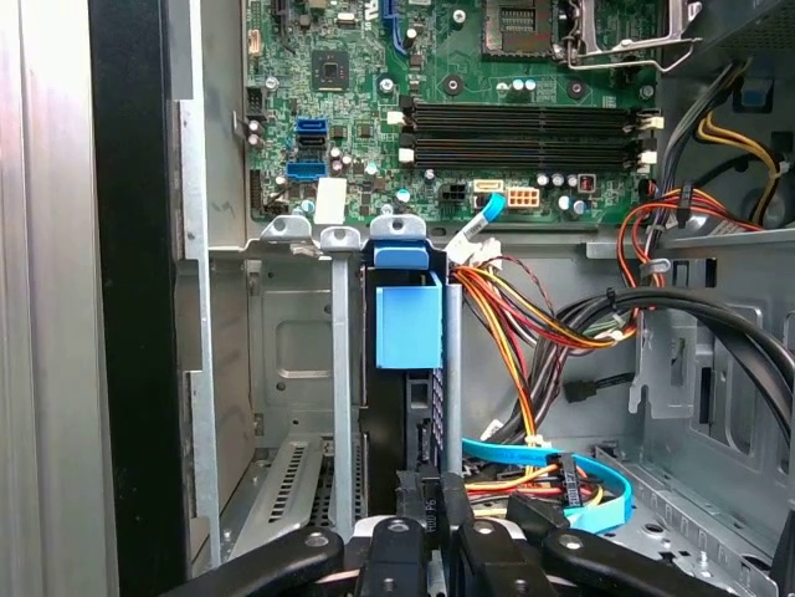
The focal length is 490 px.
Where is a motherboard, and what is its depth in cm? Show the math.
Position in the image: (390, 106)
Edge pixels: (246, 113), (654, 113)
Size in the image = 654 - 246 = 408 px
True size: about 23.8 cm
Depth = focal length * true size / size in the image = 490 * 23.8 / 408 = 28.6 cm
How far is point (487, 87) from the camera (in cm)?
29.3
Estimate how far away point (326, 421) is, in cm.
31.5
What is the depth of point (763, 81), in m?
0.313
